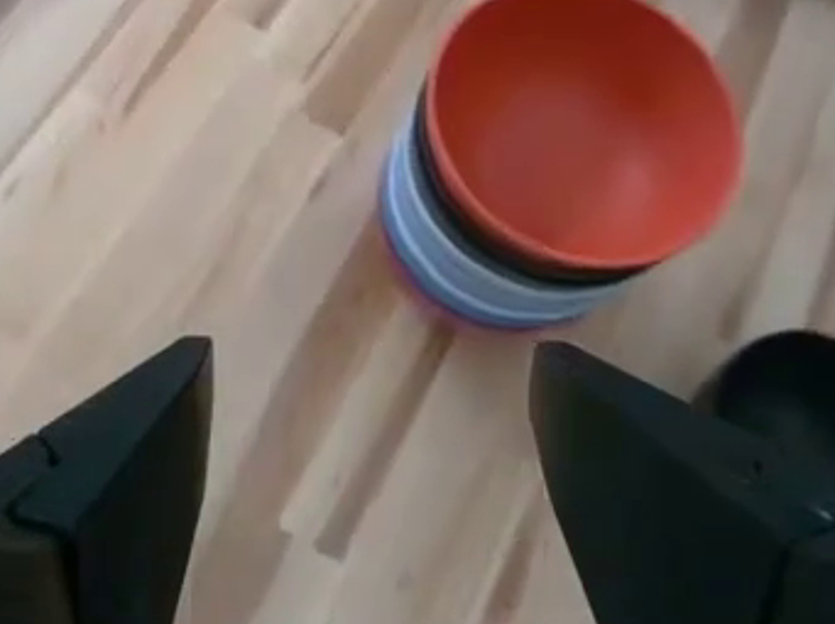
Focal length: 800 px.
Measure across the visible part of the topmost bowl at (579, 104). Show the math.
Real span ≈ 15.1 cm
Opposite edges: (439, 56), (728, 200)
Span in the image = √((728 - 439)² + (200 - 56)²) = 323 px
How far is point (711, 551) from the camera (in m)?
0.067
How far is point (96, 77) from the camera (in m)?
0.555
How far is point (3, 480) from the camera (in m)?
0.067
